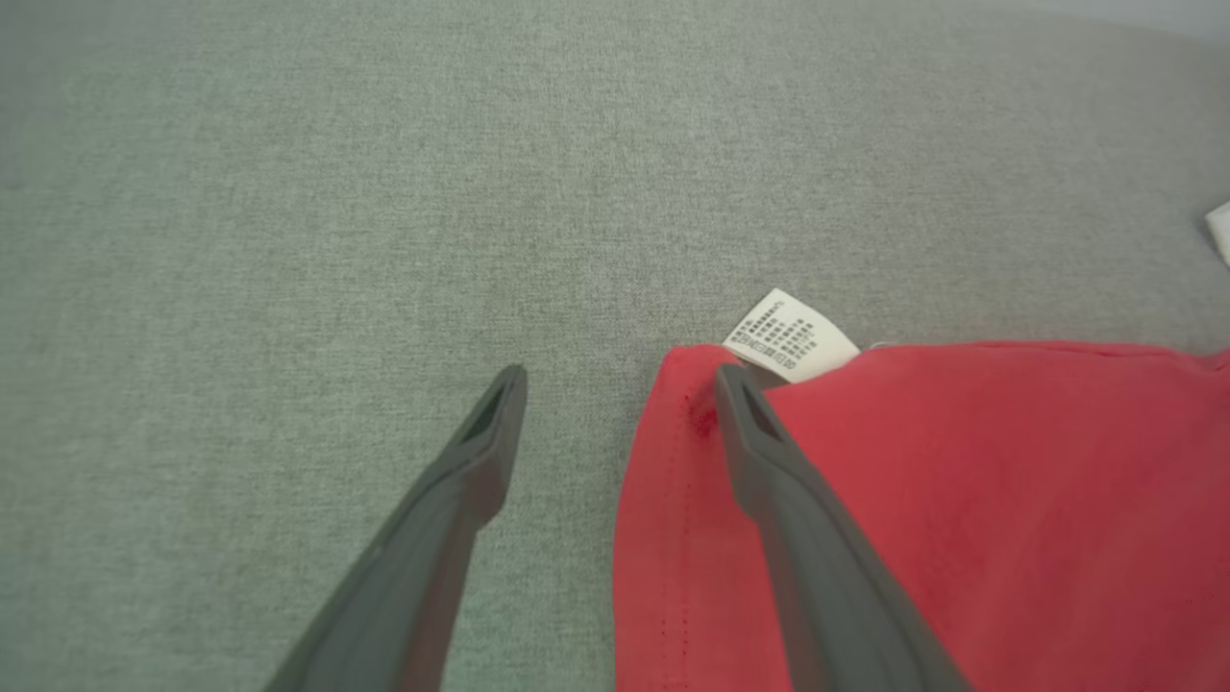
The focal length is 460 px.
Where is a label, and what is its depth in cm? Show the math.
Location: (791, 336)
Endpoints: (748, 314), (832, 368)
Apparent size = sqrt((832 - 748)**2 + (368 - 314)**2) = 100 px
True size ~ 3.0 cm
Distance from the camera = focal length * true size / apparent size = 460 * 3.0 / 100 = 13.8 cm
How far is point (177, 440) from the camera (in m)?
0.113
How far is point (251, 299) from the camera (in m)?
0.124
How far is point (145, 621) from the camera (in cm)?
10.2
